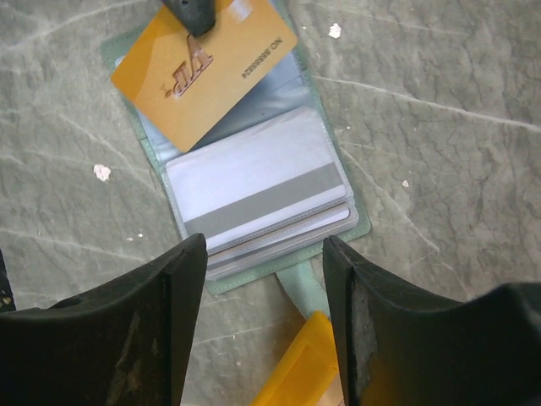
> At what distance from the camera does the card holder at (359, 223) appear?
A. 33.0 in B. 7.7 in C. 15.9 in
B.
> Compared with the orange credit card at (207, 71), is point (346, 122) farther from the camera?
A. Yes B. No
A.
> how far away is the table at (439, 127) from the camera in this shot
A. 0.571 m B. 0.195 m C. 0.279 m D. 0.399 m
B.
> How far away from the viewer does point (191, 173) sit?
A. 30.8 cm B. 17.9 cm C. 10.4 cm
B.
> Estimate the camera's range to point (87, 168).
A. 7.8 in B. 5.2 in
A.
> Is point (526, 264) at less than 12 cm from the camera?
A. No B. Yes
A.
